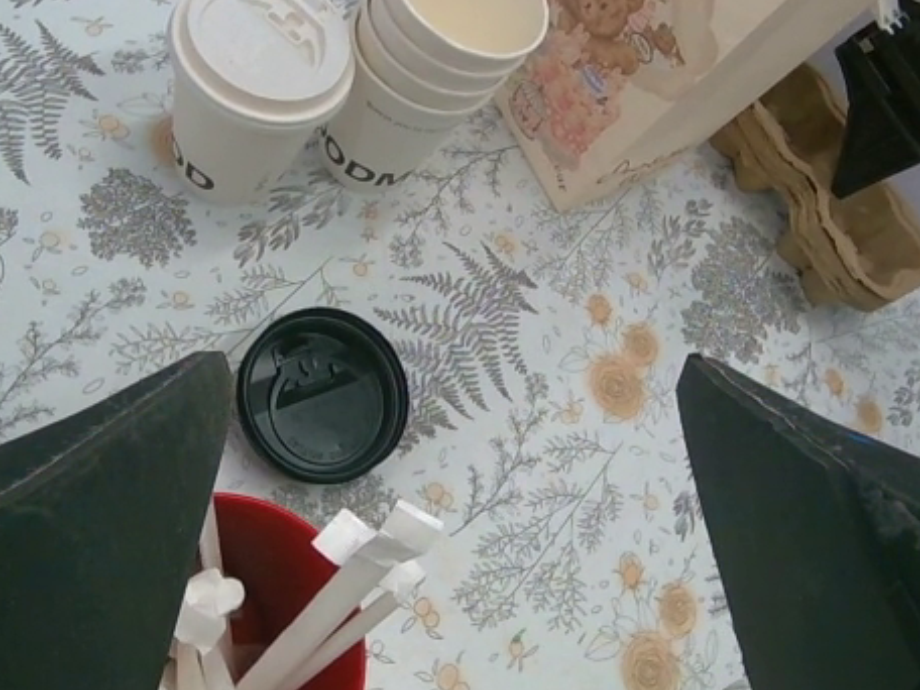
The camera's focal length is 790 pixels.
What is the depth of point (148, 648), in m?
0.11
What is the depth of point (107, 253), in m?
0.42
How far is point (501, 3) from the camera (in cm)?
40.7
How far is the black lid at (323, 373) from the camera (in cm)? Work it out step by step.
Actual span: about 9.2 cm
Endpoints: (323, 309), (323, 483)
Span in the image = 483 - 309 = 174 px
Depth = focal length * actual span / span in the image = 790 * 9.2 / 174 = 41.8 cm
